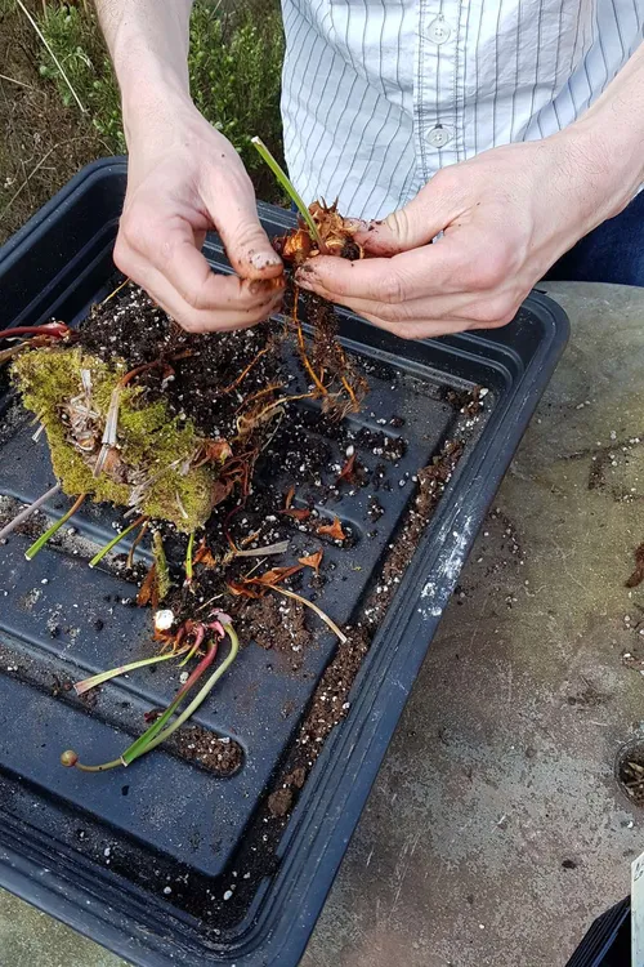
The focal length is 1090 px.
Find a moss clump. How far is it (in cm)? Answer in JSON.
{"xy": [137, 448], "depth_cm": 56.6}
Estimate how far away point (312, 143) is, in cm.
71.1
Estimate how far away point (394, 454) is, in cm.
65.1
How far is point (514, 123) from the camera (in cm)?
63.0
